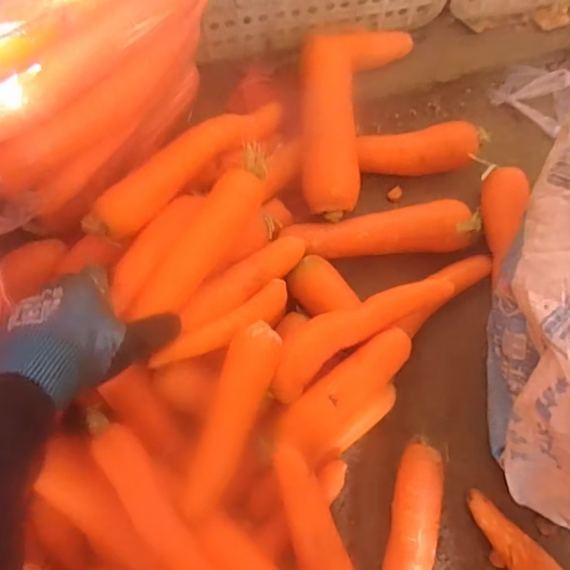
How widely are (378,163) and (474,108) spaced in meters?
0.19

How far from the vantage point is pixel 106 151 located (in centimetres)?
44.0

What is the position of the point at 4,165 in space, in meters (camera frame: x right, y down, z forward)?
(-0.231, -0.098, 0.393)

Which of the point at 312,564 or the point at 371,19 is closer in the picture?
the point at 312,564

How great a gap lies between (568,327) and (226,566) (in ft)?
1.06

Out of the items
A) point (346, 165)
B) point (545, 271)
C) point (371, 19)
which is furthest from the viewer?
point (371, 19)

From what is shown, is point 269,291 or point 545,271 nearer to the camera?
point 545,271

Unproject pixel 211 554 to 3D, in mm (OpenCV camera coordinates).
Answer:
(-61, 223, 395)

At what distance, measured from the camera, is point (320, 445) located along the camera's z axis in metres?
0.45

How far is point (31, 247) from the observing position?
0.47 metres

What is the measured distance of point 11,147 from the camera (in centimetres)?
38.2

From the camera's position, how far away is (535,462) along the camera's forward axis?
0.40 metres

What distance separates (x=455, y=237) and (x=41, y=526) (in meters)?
0.51

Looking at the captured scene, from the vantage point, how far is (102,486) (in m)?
0.41

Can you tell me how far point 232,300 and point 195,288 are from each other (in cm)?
3.7

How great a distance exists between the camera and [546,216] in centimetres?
39.5

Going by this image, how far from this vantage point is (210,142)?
514 mm

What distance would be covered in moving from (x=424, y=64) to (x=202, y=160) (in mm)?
344

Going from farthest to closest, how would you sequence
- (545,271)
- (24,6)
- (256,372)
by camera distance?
1. (256,372)
2. (545,271)
3. (24,6)

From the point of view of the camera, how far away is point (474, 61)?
645 mm

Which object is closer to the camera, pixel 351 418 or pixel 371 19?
pixel 351 418

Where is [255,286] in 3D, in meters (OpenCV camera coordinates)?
(-0.029, 0.001, 0.473)

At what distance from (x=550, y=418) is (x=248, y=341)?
24.0cm
